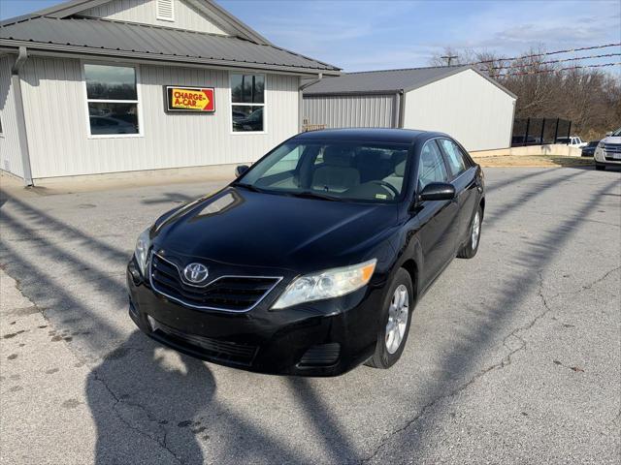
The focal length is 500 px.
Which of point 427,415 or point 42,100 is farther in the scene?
point 42,100

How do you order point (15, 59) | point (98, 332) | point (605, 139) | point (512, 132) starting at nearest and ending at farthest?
point (98, 332)
point (15, 59)
point (605, 139)
point (512, 132)

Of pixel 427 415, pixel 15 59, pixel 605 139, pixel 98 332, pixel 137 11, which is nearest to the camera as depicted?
pixel 427 415

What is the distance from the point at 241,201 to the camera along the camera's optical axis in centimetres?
388

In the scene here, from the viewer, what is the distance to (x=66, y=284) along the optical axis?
4883 millimetres

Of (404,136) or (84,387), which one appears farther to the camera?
(404,136)

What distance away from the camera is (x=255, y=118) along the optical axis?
14578 millimetres

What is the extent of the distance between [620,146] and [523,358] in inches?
691

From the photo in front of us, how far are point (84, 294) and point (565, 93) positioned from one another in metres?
54.1

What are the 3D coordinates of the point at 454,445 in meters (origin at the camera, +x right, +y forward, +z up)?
(0.76, 2.62, -1.12)

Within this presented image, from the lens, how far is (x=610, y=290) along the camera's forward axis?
200 inches

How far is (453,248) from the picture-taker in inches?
189

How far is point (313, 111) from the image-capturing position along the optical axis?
2359 centimetres

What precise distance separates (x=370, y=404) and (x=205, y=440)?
0.97 metres

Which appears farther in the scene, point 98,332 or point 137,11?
point 137,11

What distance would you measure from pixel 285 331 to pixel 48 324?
7.78ft

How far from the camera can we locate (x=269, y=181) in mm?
4352

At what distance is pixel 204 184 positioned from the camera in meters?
11.8

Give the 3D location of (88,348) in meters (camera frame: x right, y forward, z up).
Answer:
(-1.59, 3.59, -0.83)

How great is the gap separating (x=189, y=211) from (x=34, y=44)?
806cm

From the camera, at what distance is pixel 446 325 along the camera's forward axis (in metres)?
4.08

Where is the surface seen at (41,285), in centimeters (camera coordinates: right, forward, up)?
(-261, 485, -51)

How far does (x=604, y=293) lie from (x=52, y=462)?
16.2 ft
